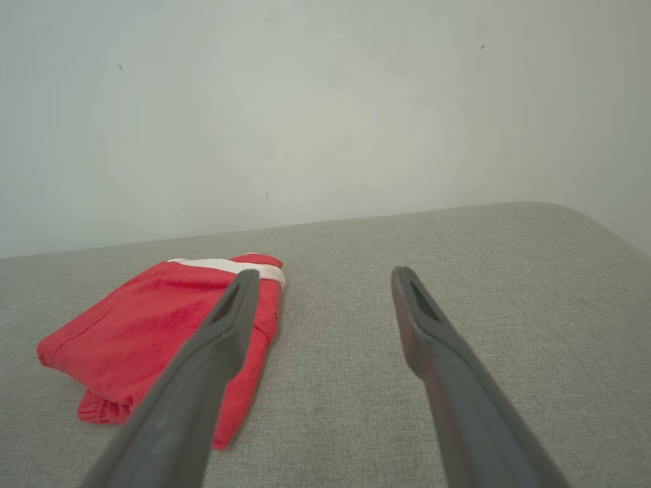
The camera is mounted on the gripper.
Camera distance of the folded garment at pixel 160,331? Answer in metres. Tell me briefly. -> About 0.253 meters from the camera.
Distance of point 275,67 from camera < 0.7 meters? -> Yes.
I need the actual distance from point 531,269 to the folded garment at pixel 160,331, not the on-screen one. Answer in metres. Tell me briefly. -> Just about 0.336 meters.
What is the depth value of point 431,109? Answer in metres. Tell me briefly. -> Estimated at 0.554 meters.
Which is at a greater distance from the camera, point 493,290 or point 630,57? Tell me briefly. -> Point 630,57, by depth.
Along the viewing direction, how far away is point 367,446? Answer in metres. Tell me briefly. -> The camera is 0.188 meters from point 367,446.
